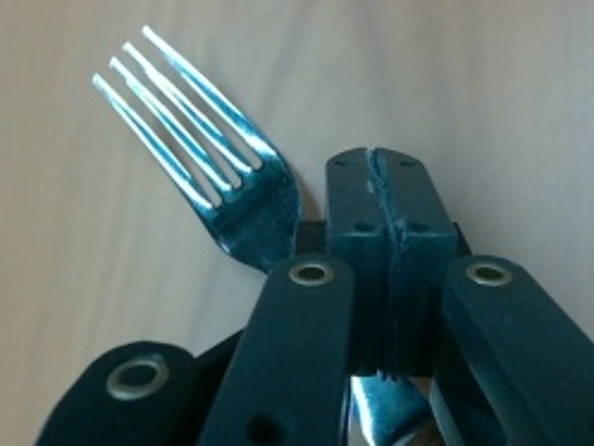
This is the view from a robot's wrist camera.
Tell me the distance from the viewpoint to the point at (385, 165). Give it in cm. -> 10.0
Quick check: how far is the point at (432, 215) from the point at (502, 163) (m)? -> 0.030
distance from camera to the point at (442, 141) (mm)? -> 108
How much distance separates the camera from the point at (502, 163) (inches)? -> 4.0
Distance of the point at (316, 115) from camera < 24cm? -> Yes
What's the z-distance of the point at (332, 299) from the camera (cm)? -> 7.2
